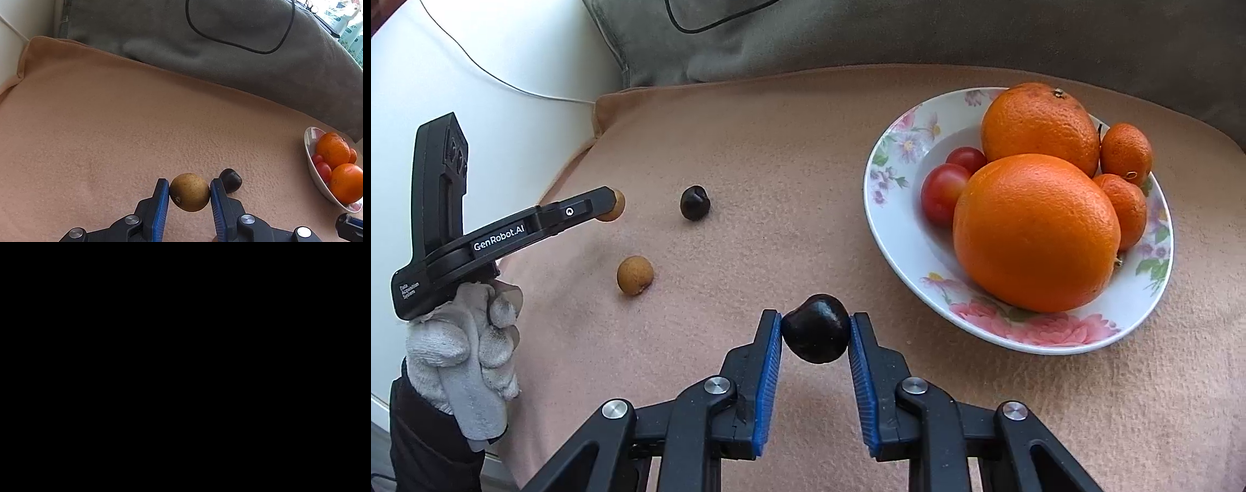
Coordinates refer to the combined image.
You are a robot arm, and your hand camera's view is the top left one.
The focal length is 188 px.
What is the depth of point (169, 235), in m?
0.14
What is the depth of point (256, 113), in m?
0.30
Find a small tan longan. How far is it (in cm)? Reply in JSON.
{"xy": [190, 191], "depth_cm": 10.9}
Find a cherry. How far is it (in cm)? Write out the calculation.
Position in the image: (232, 179)
Opposite edges: (226, 168), (236, 191)
Size in the image = sqrt((236 - 226)^2 + (191 - 168)^2) = 25 px
Actual size: about 2.5 cm
Depth = focal length * actual size / size in the image = 188 * 2.5 / 25 = 18.8 cm
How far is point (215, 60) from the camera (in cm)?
26.1
